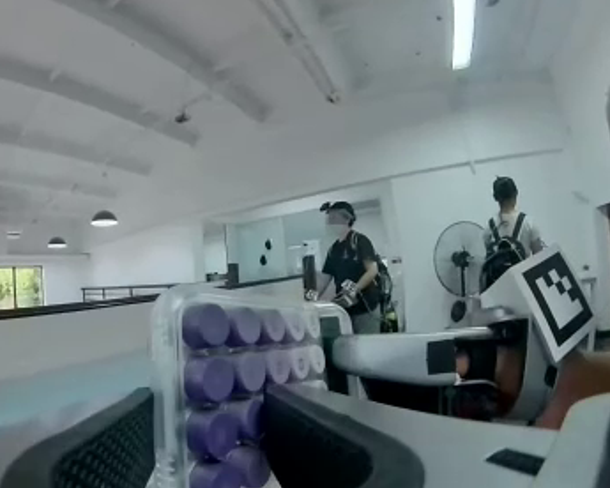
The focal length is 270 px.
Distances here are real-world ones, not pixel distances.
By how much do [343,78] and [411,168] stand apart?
139.2cm

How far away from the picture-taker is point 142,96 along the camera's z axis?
2966 millimetres

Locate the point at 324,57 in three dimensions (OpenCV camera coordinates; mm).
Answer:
(340, -2055, 2790)

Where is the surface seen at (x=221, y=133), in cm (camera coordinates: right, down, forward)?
(-134.2, -196.2, 435.7)

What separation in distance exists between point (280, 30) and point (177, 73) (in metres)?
1.408

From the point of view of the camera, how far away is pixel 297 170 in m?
3.955

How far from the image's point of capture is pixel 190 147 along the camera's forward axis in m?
4.500

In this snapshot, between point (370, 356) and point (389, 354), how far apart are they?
0.035 ft

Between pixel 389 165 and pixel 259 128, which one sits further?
pixel 259 128

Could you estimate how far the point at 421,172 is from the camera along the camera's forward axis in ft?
11.335

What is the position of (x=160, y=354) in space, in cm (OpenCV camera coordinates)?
(-4.9, 4.0, 8.0)

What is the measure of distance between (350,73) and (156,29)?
7.859ft

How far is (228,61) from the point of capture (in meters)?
2.824

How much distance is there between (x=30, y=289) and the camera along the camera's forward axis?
358.9 cm

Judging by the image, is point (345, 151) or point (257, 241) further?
point (257, 241)

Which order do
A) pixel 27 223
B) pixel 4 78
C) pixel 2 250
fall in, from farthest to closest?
pixel 27 223 > pixel 2 250 > pixel 4 78

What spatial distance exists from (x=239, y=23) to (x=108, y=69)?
1631 mm

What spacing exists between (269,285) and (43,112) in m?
3.889

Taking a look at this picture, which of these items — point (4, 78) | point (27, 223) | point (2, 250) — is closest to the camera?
point (4, 78)

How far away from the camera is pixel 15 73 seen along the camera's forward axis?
1524 millimetres

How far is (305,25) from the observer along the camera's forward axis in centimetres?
227.5

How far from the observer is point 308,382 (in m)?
0.120
